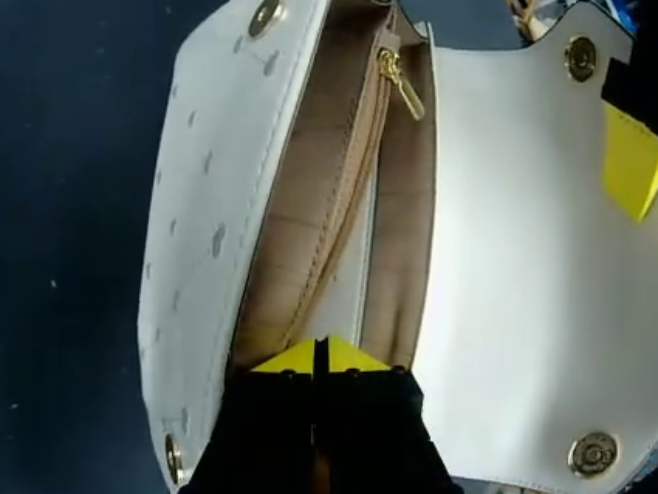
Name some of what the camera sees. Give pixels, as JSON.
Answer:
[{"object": "gold snap stud", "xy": [265, 17]}]

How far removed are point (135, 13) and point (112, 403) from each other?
24.3cm

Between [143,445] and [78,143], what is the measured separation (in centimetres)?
18.4

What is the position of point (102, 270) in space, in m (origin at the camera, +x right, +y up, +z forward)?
(-0.122, -0.016, 0.147)

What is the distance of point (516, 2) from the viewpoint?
204.1 cm

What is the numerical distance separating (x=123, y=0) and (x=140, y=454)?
0.963 ft

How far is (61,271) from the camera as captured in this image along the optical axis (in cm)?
13.3

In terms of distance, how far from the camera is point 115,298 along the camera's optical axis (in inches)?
5.92

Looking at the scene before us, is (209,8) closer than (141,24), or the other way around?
(141,24)

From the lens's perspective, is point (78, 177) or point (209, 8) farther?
point (209, 8)

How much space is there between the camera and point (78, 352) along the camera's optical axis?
13.7 cm

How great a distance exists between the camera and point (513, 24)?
0.429 m

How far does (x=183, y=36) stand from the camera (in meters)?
0.162

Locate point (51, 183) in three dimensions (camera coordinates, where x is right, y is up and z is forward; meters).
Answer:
(-0.151, 0.030, 0.128)

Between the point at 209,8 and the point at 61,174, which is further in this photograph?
the point at 209,8

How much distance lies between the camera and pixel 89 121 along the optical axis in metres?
0.137

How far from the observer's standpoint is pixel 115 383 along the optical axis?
148 millimetres
